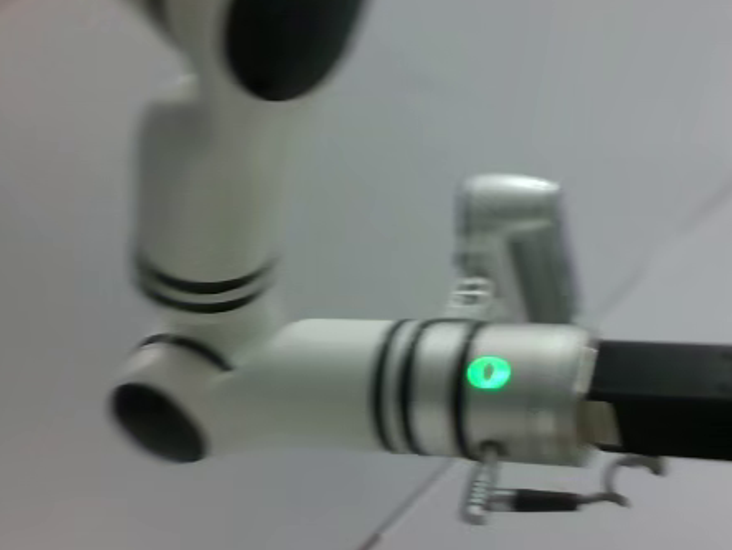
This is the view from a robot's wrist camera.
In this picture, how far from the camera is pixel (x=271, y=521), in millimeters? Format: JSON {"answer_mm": 602}
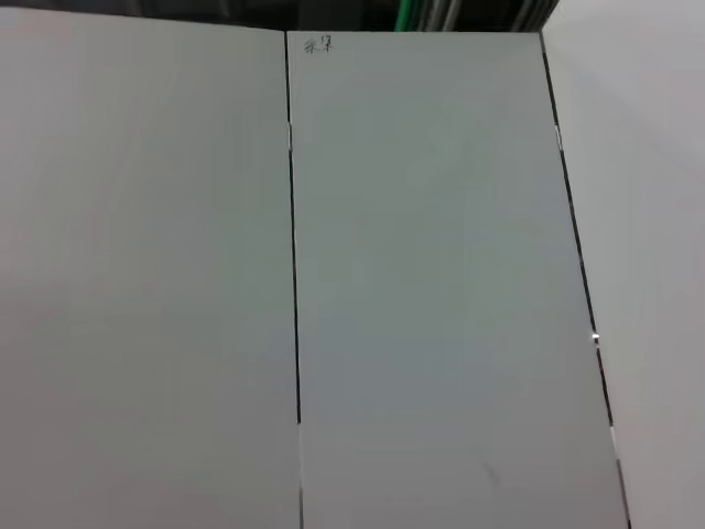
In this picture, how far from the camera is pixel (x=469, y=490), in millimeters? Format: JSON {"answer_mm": 768}
